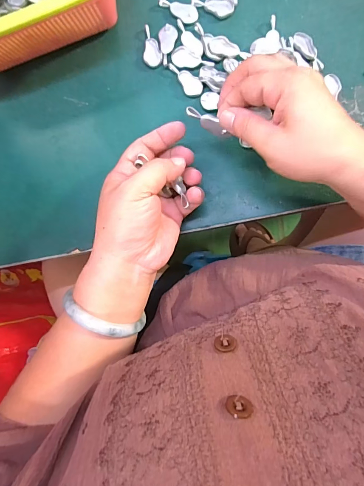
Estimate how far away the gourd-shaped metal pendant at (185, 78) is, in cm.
30.6
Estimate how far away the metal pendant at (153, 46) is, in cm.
31.4
